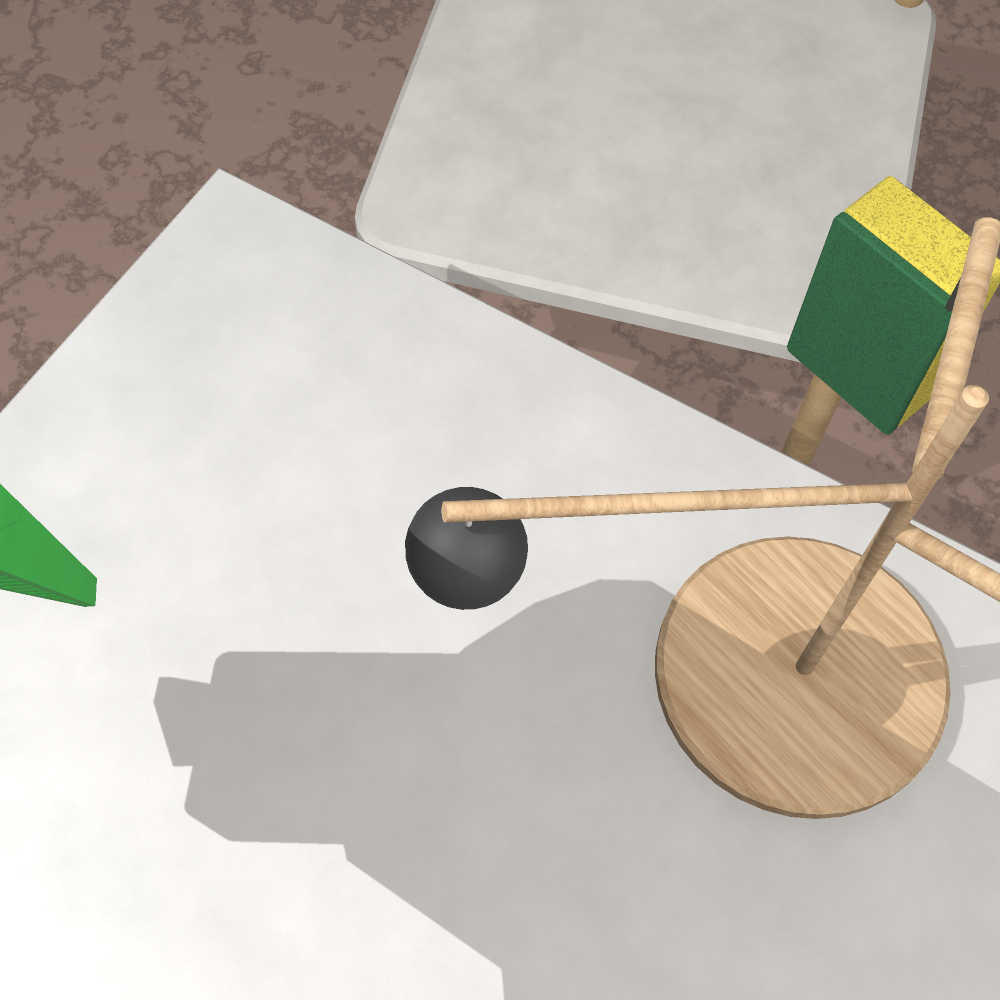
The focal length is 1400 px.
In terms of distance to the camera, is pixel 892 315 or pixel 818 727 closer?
pixel 892 315

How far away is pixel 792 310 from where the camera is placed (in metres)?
1.104

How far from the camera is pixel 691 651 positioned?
0.677 meters

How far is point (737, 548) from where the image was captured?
0.705m

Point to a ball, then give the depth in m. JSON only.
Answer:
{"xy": [464, 553], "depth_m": 0.466}

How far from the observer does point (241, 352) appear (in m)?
0.765

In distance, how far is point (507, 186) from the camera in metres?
1.152

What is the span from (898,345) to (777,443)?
970mm

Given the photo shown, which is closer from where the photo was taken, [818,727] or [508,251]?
[818,727]

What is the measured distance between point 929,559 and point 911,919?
203mm

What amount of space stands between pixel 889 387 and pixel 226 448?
0.337 meters

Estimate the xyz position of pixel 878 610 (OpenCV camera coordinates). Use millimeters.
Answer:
(187, 54, 690)

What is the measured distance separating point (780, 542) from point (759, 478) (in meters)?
0.046

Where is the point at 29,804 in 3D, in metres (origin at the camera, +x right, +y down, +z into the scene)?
(-0.218, 0.141, 0.648)

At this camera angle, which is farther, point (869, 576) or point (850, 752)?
point (850, 752)

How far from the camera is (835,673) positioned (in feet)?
2.213

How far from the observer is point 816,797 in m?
0.646

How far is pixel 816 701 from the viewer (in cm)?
66.8
